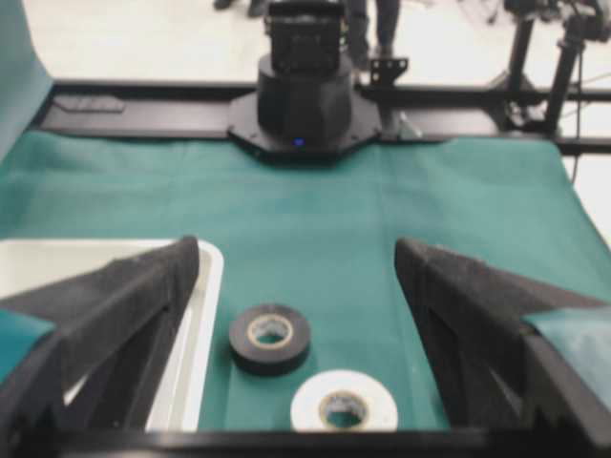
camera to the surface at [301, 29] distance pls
72.7 centimetres
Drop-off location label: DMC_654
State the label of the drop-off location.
The drop-off location label is DMC_654.
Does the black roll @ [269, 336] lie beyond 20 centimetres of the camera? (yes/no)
Yes
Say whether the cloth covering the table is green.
Yes, the cloth is green.
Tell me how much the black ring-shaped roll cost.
Can't tell from the photo.
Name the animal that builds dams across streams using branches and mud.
A beaver.
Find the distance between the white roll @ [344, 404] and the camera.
45.0 centimetres
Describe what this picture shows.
Seen between two dark gripper fingers, a black roll and a white roll lie on a green cloth beside a white tray, with a black robot base-like object and metal rails behind.
